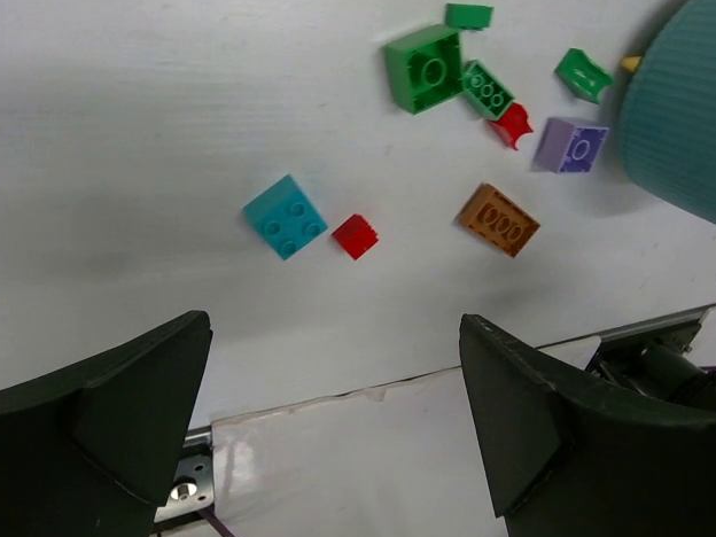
### Check which of the small red brick at (355, 236) and the spot at (345, 93) is farther from the camera.
1: the spot at (345, 93) 2: the small red brick at (355, 236)
2

### Check which of the turquoise brick at (286, 216) and the spot at (24, 518) is farther from the camera.
1: the spot at (24, 518) 2: the turquoise brick at (286, 216)
2

### Check which of the spot at (53, 108) and the spot at (493, 201) is farther from the camera.
1: the spot at (53, 108) 2: the spot at (493, 201)
2

